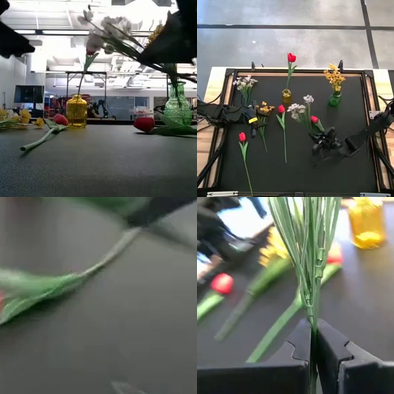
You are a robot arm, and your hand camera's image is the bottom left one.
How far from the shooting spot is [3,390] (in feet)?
1.055

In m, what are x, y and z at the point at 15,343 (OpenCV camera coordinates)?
(-0.070, 0.040, 0.368)

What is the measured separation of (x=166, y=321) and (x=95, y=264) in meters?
0.109

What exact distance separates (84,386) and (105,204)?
0.445ft

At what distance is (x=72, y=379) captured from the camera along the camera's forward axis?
341 millimetres

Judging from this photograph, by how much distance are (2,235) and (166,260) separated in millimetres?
188

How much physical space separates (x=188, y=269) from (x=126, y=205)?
21.9 centimetres

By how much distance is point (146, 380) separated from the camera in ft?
1.151

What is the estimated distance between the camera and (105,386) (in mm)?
340

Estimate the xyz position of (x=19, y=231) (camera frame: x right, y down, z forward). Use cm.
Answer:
(-9.6, -7.7, 53.2)

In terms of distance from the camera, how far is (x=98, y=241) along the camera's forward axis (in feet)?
1.740

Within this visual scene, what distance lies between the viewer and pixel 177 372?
1.196 feet

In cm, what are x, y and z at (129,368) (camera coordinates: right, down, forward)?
(2.3, 5.9, 36.0)

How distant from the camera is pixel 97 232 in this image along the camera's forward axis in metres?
0.546

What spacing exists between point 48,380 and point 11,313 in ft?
0.281

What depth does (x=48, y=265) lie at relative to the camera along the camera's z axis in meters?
0.474

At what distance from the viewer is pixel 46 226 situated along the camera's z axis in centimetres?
54.8

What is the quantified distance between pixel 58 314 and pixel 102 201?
0.149m
